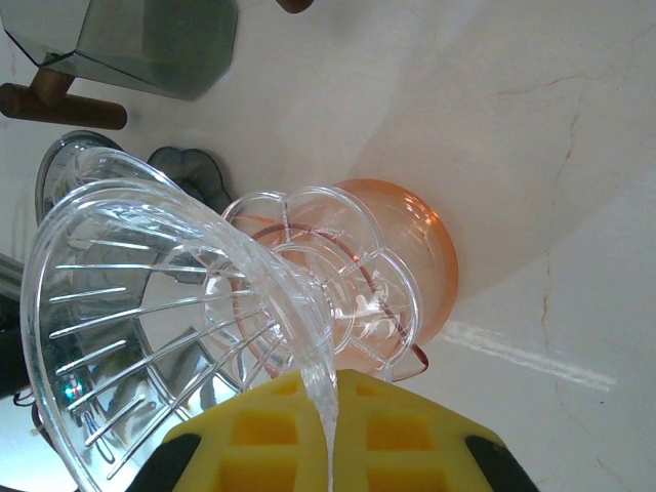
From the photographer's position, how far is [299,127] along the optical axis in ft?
0.82

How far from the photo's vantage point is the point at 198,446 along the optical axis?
0.198 feet

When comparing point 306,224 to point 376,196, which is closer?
point 376,196

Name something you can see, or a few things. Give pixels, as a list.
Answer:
- orange glass server (415, 251)
- clear ribbed dripper (174, 297)

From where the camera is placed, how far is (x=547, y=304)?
20.5cm

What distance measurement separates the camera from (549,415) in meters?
0.21

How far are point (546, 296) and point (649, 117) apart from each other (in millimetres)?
92

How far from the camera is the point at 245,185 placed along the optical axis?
276 millimetres

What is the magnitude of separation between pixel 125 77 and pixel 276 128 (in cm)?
9.0

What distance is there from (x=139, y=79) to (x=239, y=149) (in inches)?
2.80

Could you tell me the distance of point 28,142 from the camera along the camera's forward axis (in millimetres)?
381

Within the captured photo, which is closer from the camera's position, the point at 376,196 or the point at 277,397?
the point at 277,397

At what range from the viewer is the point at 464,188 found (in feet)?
0.70

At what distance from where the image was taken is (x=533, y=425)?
0.717 ft

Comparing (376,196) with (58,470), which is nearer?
(376,196)

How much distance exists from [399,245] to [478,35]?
115 millimetres

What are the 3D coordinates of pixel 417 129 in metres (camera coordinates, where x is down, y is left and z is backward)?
(-0.063, -0.050, -0.218)

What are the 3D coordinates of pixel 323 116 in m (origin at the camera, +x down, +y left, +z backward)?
(-0.078, 0.002, -0.241)
